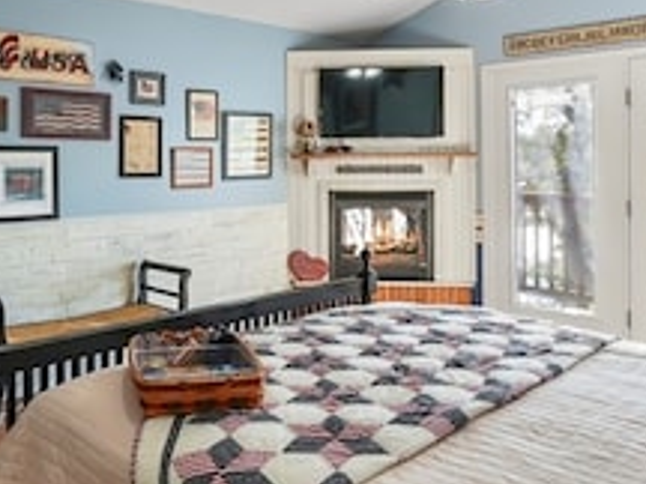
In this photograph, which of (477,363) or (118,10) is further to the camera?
(118,10)

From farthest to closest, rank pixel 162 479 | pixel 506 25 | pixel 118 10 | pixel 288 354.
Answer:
1. pixel 506 25
2. pixel 118 10
3. pixel 288 354
4. pixel 162 479

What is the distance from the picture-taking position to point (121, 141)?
12.9 ft

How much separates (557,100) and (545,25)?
49cm

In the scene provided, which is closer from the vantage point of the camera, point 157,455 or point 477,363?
point 157,455

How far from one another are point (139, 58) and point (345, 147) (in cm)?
172

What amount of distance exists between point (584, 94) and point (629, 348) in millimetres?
2476

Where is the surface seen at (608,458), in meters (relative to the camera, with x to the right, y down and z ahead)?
(0.57, 0.44, 1.68)

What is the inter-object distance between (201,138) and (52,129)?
1.15m

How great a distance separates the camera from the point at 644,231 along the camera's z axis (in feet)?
14.8

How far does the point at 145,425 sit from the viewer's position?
63.0 inches

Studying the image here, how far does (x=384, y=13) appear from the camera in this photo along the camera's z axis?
5038 mm

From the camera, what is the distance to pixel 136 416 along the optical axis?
1659 millimetres

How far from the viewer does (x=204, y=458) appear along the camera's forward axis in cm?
146

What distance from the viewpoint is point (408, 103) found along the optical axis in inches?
196

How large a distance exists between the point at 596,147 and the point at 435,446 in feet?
11.2

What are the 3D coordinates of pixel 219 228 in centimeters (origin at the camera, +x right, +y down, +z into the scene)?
(-75, -11, 463)

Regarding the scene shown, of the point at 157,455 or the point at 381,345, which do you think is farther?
the point at 381,345

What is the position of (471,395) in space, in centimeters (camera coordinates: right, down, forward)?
(35, 38, 195)

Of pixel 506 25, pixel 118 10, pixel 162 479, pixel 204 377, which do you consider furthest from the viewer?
pixel 506 25

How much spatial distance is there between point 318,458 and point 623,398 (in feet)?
3.13

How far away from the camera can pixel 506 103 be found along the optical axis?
488cm

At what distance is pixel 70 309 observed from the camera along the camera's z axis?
12.3 ft
